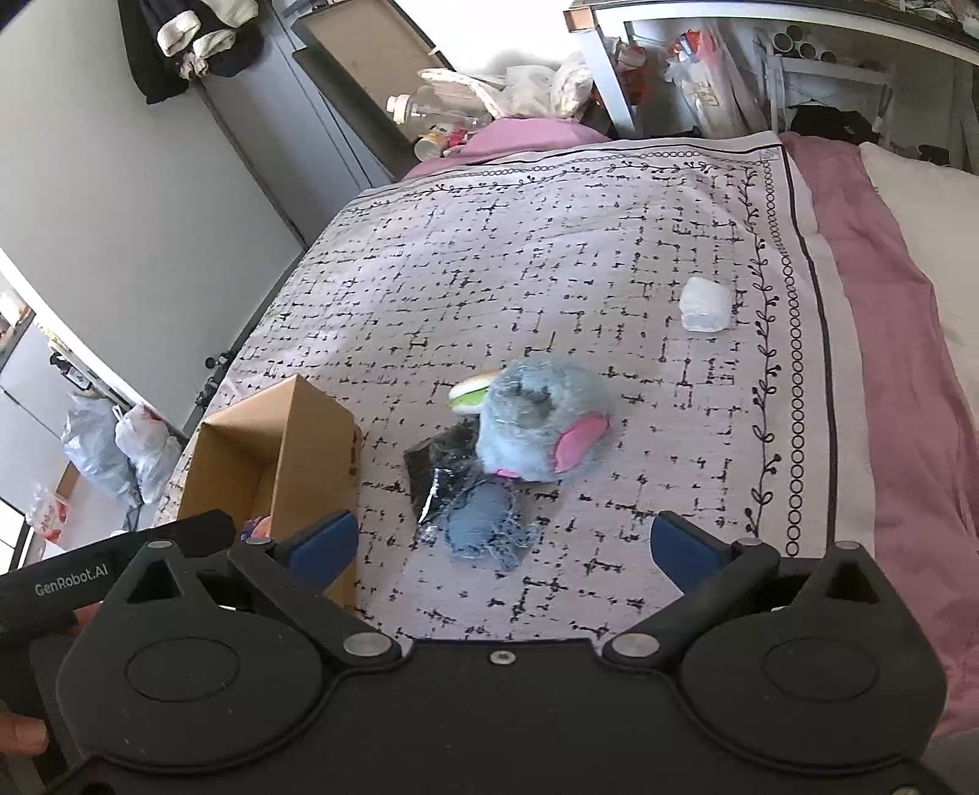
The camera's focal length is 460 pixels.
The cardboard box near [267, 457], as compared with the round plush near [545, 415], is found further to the left in the image.
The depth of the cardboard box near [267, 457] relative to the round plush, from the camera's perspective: farther.
